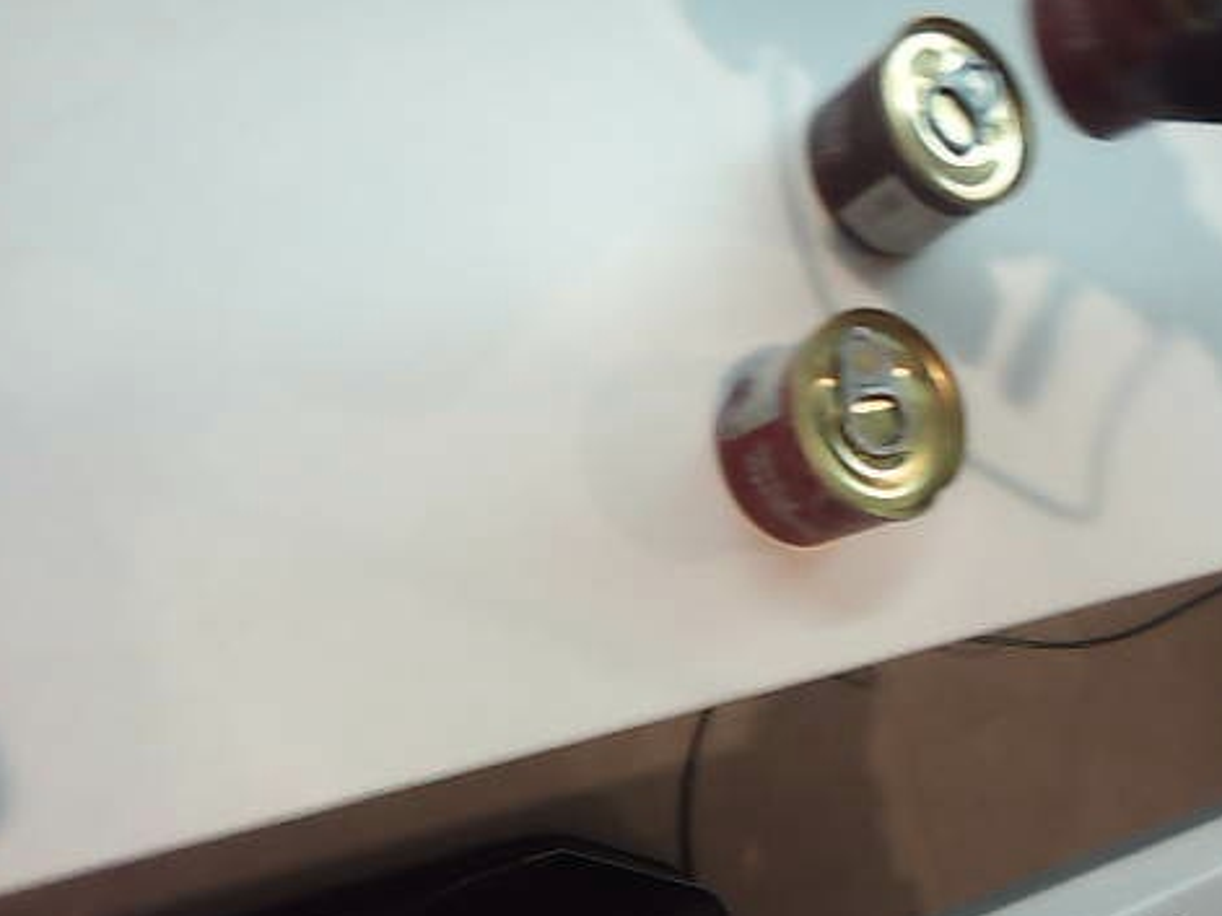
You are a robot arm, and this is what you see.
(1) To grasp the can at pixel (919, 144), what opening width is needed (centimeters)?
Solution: 6
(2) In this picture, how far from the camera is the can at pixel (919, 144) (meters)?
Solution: 0.31
